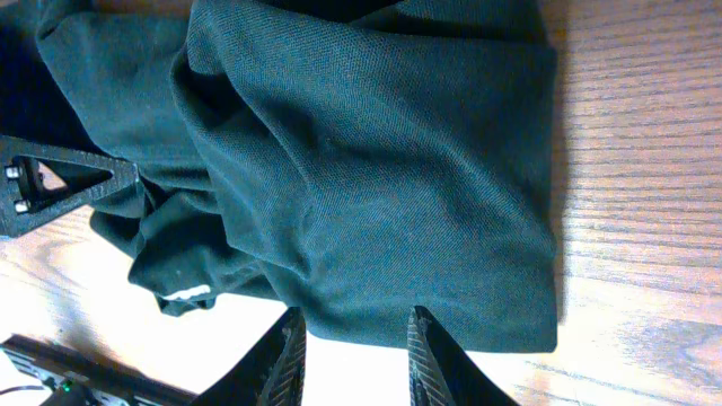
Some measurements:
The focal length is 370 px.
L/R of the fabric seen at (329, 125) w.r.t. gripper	left
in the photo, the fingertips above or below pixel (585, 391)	above
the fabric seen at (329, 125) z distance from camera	154 mm
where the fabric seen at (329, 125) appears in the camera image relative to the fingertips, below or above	above
